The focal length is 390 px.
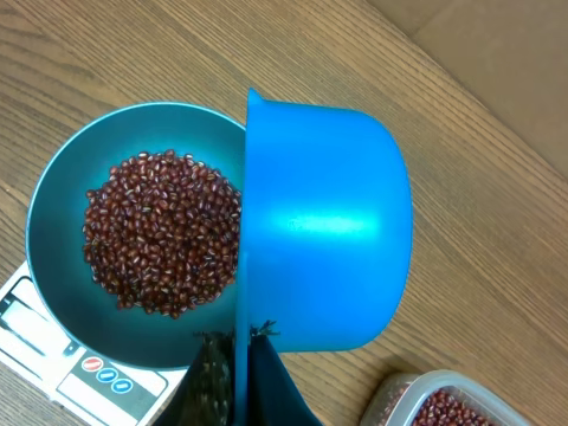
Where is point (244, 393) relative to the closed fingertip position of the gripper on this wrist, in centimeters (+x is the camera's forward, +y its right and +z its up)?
(-2.5, 0.2, 0.2)

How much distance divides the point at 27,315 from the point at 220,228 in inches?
6.32

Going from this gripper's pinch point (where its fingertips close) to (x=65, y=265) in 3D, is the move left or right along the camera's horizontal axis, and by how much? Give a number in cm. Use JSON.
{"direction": "left", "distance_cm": 13.4}

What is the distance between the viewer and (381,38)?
1.364 ft

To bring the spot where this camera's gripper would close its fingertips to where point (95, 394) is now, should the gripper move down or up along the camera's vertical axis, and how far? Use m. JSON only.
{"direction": "down", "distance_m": 0.106}

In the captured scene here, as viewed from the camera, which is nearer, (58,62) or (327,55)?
(58,62)

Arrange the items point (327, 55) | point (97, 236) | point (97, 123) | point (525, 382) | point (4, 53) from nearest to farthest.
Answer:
point (97, 123)
point (97, 236)
point (4, 53)
point (327, 55)
point (525, 382)

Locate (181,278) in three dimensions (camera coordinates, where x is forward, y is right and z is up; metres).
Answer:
(0.276, -0.075, -0.048)

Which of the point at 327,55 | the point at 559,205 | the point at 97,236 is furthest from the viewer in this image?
the point at 559,205

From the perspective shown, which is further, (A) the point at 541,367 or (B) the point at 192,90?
(A) the point at 541,367

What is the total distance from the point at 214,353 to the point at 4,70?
1.137 feet

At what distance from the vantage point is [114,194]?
26.7cm

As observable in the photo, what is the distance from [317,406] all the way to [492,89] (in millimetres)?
371

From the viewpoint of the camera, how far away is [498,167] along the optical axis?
0.444m

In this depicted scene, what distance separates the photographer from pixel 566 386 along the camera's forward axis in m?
0.440

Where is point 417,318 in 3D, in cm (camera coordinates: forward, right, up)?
(39.4, 13.1, -10.5)

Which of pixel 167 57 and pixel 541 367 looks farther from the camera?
pixel 541 367

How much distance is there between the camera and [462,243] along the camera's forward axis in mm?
419

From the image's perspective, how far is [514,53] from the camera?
0.385 meters

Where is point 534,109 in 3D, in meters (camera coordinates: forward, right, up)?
(0.424, 0.260, 0.108)

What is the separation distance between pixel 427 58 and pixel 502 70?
0.072 metres

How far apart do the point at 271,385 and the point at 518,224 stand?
0.459 metres

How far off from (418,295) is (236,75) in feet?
0.920

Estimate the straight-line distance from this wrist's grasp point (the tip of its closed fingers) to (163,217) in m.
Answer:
0.193

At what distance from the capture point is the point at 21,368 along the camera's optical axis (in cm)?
27.0

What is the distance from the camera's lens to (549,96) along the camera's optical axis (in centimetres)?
40.3

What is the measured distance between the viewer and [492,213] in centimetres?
43.5
